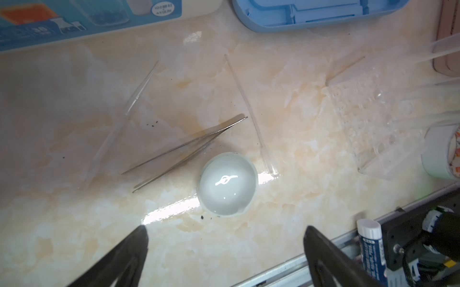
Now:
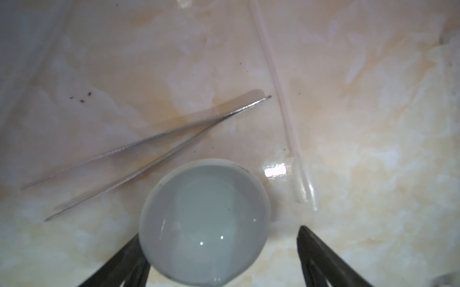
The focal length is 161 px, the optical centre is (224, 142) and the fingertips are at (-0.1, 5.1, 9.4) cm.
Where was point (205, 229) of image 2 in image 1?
[227, 189]
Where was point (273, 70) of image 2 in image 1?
[247, 103]
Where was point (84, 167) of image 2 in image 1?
[152, 161]
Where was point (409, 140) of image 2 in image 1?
[321, 134]
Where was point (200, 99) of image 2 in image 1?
[212, 121]
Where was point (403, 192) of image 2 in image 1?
[324, 162]
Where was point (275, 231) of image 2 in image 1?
[258, 190]
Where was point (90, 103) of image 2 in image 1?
[157, 126]
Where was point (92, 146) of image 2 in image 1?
[156, 149]
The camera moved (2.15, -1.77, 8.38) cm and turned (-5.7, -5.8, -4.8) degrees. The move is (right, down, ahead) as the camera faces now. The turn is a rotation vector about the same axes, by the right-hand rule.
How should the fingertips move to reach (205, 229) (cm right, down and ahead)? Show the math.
In image 1: (227, 189)
Lens distortion: small
Without the rotation = (227, 189) rotated by (5.7, 5.8, 4.8) degrees = (240, 173)
Parallax in y = 173 − 229 = -56 px
Pixels from centre = 173 − 142 = 31 px
Depth = (focal length × move down − pixels from centre × move ahead) ÷ parallax = (161 × (-1.77) − 31 × 8.38) ÷ (-56) = (-284.97 − 259.78) ÷ (-56) = -544.75 ÷ (-56) = 9.7 cm
Right of the camera ≈ -1.1 cm
Down from the camera ≈ 4.9 cm
From the fingertips = (right, down, depth) − fingertips = (-1.1, 4.9, 9.7) − (-0.1, 5.1, 9.4) = (-1.0, -0.2, 0.3) cm
Between the fingers? yes
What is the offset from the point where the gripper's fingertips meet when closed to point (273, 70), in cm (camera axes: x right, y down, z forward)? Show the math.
In image 1: (247, 103)
Lens distortion: small, but non-square pixels can throw off triangulation
Depth by eye ≈ 9.3 cm
Right of the camera ≈ 2.8 cm
Down from the camera ≈ -3.9 cm
From the fingertips = (right, down, depth) − fingertips = (2.8, -3.9, 9.3) − (-0.1, 5.1, 9.4) = (2.9, -9.0, -0.1) cm
Between the fingers? no
